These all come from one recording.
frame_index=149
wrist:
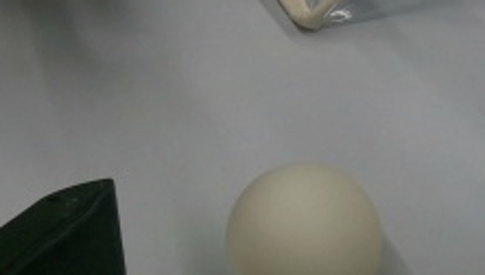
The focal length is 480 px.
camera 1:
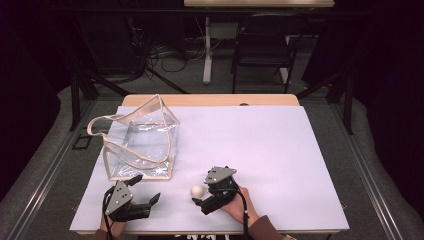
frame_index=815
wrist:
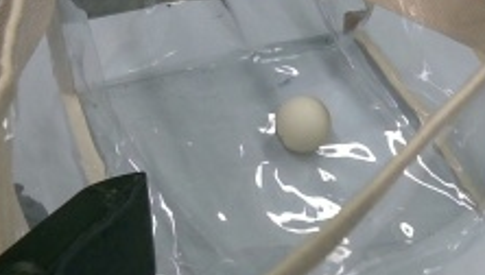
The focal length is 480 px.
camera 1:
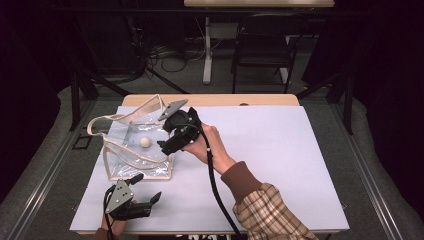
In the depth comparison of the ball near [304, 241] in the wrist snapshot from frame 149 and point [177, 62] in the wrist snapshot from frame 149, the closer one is the ball near [304, 241] in the wrist snapshot from frame 149.
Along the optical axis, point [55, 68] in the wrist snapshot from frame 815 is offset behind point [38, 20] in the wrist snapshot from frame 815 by sixteen centimetres.
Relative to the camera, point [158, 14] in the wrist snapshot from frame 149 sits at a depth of twenty-two centimetres.
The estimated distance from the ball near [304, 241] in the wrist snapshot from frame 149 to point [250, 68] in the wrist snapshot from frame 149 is ten centimetres.
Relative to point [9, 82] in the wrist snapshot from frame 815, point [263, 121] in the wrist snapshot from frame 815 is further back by twenty-one centimetres.
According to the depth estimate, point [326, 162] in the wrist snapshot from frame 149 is sixteen centimetres from the camera.
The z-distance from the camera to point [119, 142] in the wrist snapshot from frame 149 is seventeen centimetres.
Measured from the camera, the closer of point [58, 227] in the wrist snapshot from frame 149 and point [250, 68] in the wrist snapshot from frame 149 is point [58, 227] in the wrist snapshot from frame 149.
